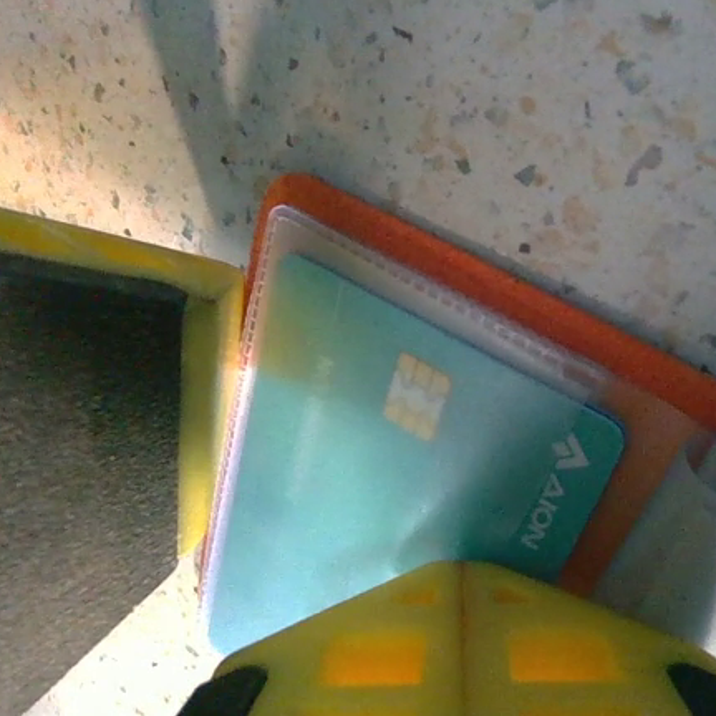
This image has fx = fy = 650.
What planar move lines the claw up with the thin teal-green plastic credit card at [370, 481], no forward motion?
left: 1.4 centimeters; up: 1.3 centimeters
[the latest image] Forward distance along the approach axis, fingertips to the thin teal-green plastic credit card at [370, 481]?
0.9 centimeters
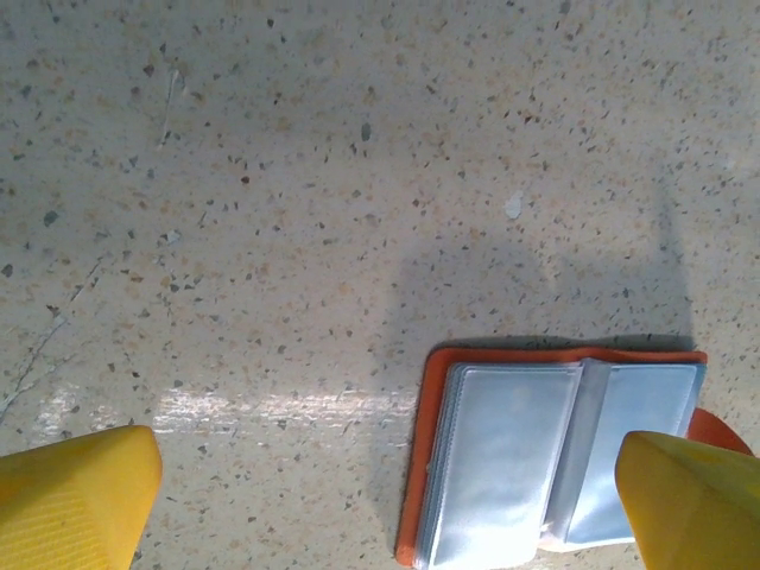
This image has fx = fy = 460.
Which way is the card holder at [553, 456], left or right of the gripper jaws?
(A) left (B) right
B
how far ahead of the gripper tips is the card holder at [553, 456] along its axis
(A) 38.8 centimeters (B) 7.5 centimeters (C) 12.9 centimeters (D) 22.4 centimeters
B
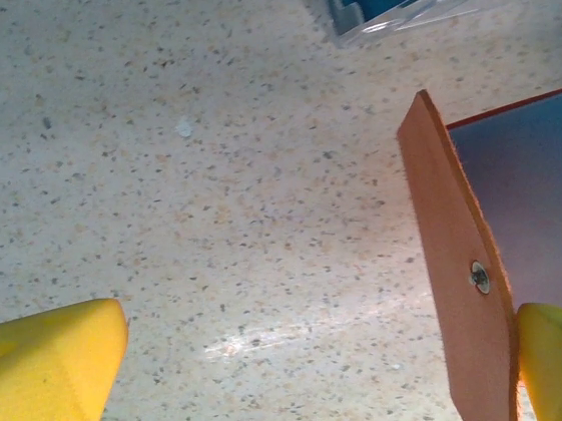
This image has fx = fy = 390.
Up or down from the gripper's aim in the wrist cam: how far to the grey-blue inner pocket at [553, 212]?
up: 0.6 centimeters
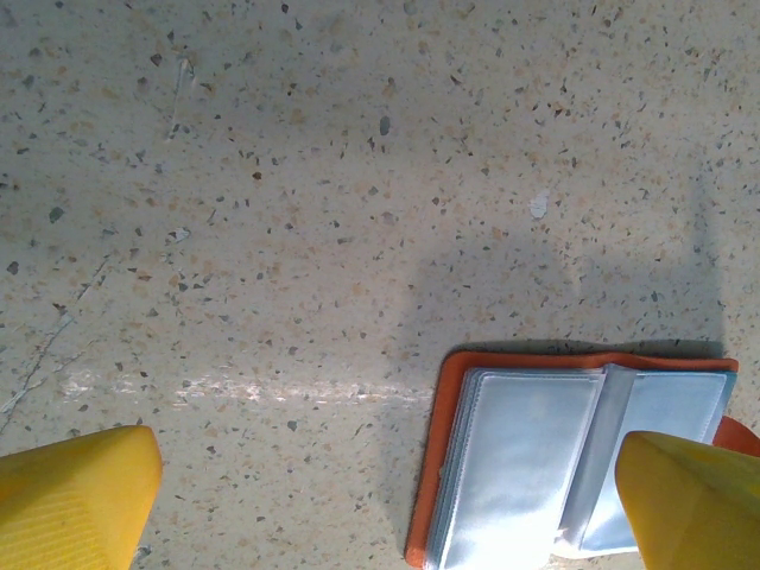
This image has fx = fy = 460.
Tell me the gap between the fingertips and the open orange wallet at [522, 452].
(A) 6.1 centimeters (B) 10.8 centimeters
B
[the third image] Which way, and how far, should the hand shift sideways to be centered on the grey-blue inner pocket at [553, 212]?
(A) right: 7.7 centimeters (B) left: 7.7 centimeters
A
